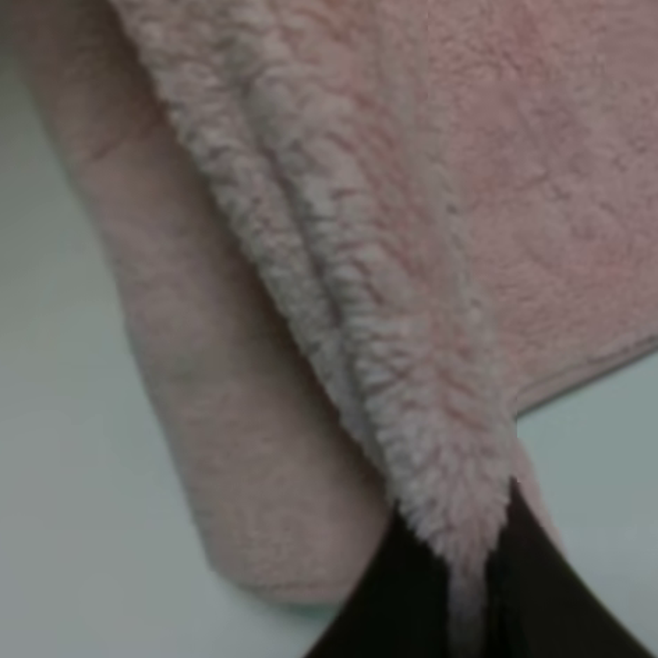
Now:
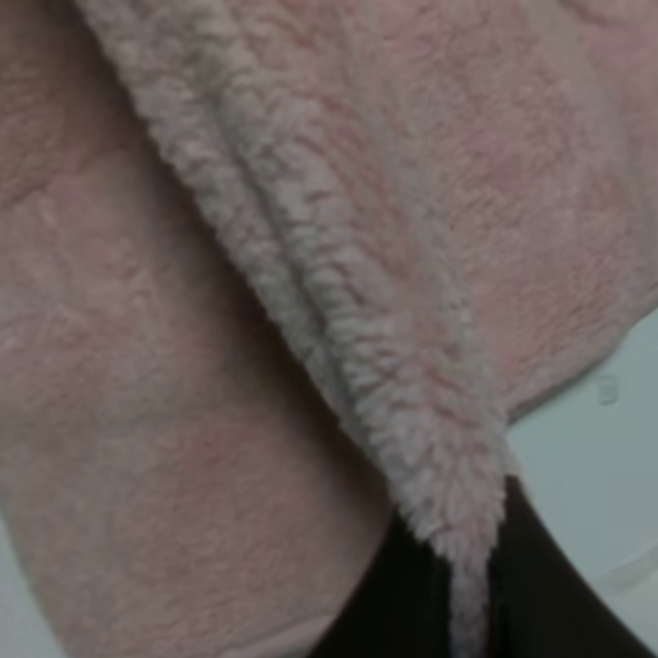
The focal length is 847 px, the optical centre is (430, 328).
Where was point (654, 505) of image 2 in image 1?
out of view
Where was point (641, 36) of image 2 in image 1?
out of view
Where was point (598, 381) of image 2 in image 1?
out of view
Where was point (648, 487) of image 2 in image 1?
out of view
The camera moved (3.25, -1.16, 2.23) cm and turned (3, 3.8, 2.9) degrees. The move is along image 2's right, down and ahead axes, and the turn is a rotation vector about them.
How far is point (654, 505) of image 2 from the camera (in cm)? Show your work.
Same point in image 1: out of view, so can't triangulate
Depth ≈ 22.0 cm
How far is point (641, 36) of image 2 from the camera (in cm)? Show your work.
Same point in image 1: out of view, so can't triangulate
Depth ≈ 20.3 cm
